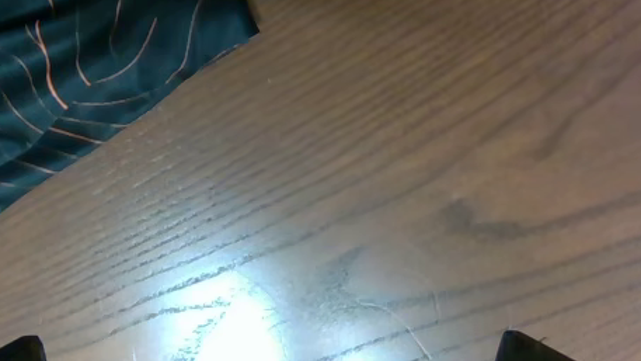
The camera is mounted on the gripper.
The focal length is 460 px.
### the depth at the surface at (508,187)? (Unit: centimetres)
24.2 centimetres.

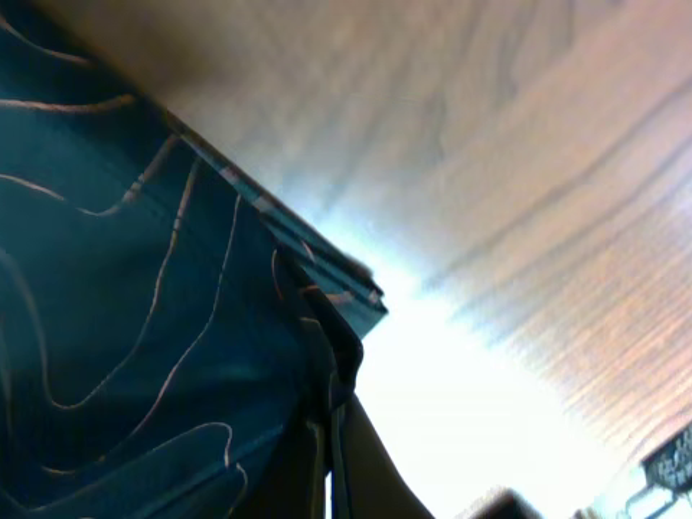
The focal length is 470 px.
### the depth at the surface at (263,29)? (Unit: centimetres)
14.3 centimetres.

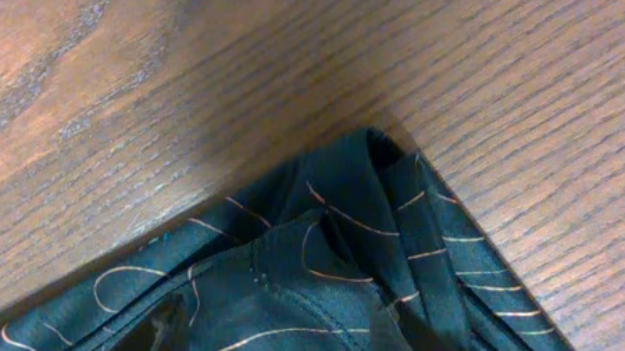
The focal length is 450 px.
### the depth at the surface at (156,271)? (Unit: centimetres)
13.0 centimetres.

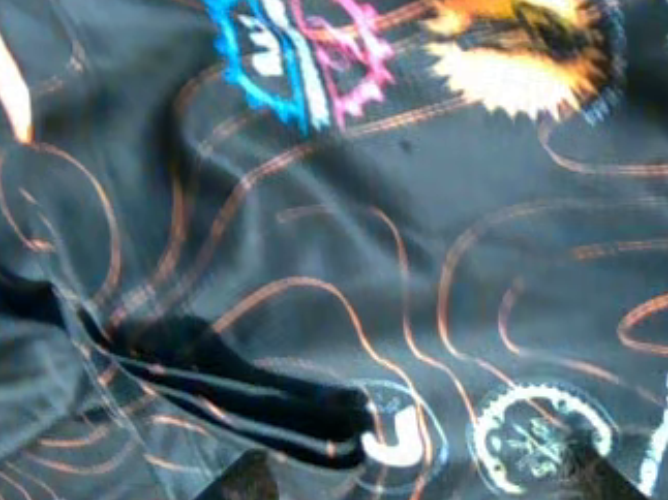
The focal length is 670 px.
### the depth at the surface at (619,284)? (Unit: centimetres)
16.1 centimetres.

